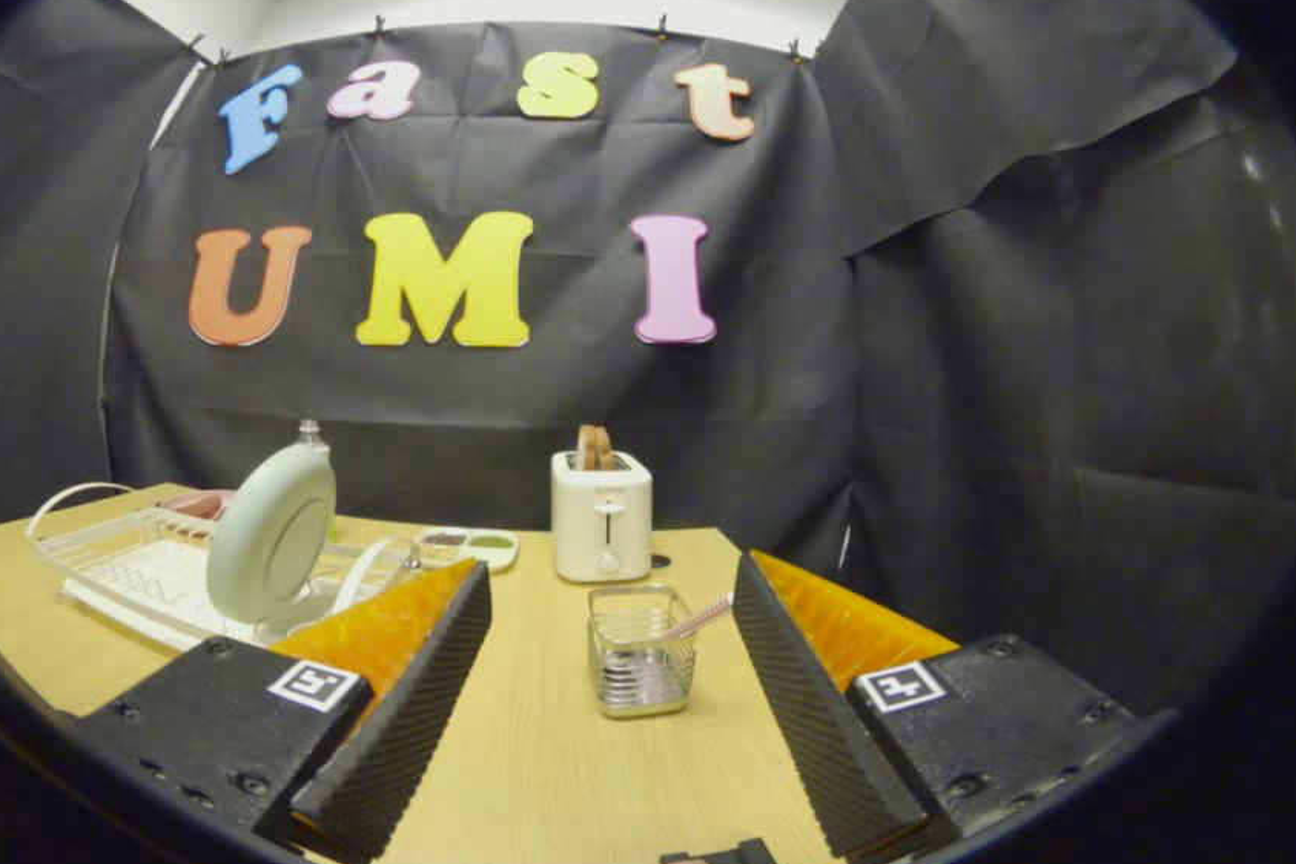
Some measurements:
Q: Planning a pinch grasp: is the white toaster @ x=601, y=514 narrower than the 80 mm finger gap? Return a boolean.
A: False
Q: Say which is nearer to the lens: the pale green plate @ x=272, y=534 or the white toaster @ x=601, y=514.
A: The pale green plate
